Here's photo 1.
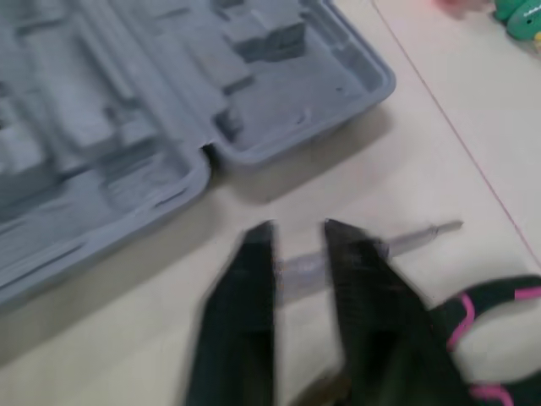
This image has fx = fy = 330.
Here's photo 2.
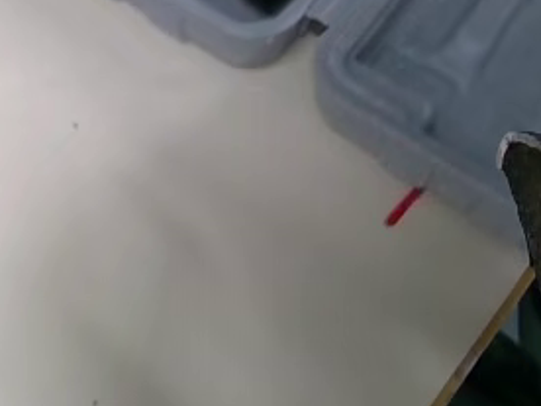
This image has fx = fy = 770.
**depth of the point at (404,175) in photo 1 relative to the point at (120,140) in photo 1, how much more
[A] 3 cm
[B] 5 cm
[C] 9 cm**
[B]

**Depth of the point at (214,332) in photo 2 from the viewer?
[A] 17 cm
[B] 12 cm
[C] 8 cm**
[A]

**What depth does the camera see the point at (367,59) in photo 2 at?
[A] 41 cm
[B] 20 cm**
[B]

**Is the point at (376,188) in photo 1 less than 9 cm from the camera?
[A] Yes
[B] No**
[B]

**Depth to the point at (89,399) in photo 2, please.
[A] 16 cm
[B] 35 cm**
[A]

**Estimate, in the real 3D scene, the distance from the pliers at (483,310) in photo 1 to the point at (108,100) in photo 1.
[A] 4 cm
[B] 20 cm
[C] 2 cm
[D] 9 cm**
[B]

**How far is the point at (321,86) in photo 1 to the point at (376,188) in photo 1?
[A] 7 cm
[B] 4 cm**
[A]

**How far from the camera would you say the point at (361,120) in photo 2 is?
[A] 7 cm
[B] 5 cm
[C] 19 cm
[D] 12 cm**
[C]

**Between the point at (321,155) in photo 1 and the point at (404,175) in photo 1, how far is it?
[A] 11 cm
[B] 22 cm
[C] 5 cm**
[C]

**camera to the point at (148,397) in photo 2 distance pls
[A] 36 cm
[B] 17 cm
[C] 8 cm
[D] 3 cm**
[B]

